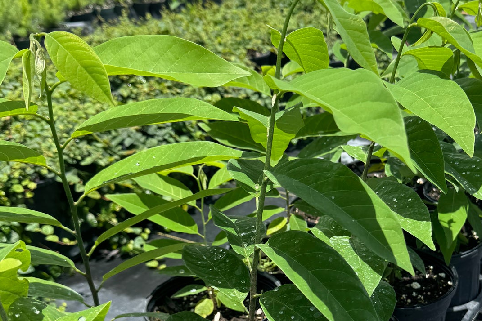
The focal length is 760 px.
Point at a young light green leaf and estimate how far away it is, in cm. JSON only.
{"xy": [168, 60], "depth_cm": 54.6}
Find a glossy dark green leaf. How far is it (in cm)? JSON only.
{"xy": [346, 203], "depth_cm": 54.2}
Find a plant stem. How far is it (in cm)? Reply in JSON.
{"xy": [70, 200], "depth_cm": 65.7}
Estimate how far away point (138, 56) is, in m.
0.557
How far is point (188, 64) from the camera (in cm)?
54.3
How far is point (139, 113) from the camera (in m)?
0.570
